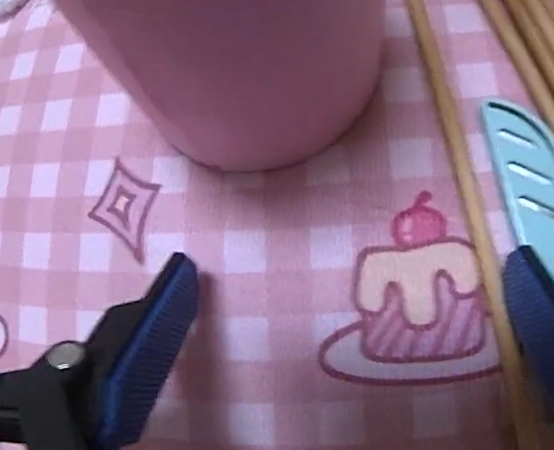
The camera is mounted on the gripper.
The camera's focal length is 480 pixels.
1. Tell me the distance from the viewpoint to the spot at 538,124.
About 12.3 cm
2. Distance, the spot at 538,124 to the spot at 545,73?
About 2.0 cm
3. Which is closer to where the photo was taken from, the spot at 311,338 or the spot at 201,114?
The spot at 201,114
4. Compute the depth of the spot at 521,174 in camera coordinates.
About 12.1 cm
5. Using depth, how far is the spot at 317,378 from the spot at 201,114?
About 7.3 cm
